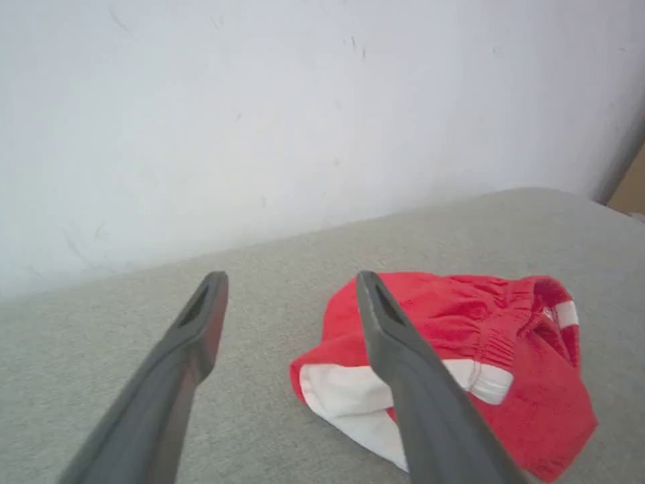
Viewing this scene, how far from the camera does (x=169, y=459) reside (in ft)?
0.194

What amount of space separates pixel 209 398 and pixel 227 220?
0.335 m

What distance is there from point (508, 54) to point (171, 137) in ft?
1.854

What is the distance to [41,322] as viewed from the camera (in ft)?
0.884

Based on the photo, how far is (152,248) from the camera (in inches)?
18.83

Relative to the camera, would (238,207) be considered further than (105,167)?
Yes

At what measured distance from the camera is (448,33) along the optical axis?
50.6 cm

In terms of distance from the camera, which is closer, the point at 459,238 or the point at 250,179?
the point at 459,238

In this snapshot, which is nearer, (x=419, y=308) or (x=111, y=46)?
(x=419, y=308)

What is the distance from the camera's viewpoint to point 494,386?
0.144m

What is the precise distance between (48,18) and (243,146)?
239 mm

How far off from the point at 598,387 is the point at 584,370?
1.5 cm

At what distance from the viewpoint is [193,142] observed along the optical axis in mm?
428

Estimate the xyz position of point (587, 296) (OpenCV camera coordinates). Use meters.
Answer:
(0.267, 0.055, 0.335)

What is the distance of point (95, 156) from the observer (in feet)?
1.264

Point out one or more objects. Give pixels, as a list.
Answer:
- shorts (467, 309)

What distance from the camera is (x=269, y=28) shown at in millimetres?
400

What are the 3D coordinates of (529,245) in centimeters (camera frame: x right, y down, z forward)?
(25.5, 0.4, 41.5)
